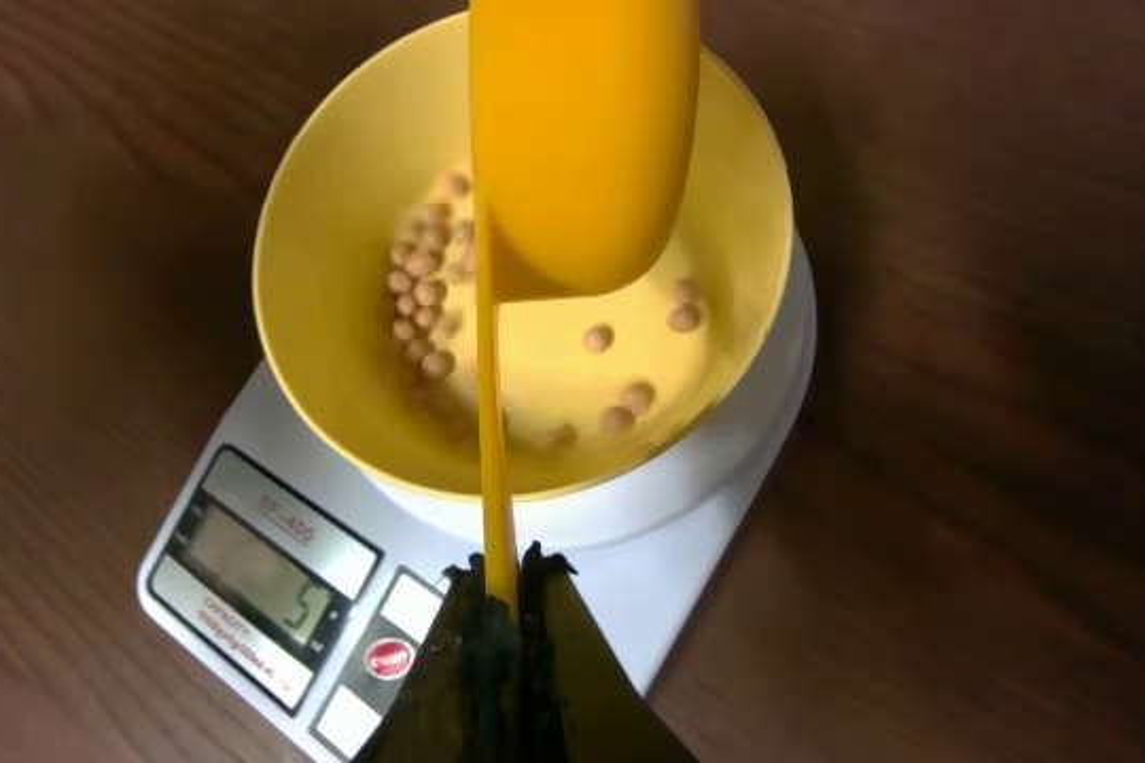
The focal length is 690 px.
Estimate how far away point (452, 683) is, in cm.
6.9
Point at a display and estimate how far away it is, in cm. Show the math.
Location: (230, 552)
Edge pixels: (240, 597), (274, 551)
Span in the image = sqrt((274 - 240)^2 + (597 - 551)^2) = 57 px
Physical span ≈ 1.8 cm
Distance = focal length * physical span / span in the image = 690 * 1.8 / 57 = 21.8 cm
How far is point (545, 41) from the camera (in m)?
0.101
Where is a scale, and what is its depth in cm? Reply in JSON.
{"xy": [300, 554], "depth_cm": 20.7}
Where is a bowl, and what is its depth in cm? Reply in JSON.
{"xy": [380, 140], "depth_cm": 18.1}
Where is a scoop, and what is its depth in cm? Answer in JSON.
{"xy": [584, 75], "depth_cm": 10.3}
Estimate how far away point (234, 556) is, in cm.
21.4
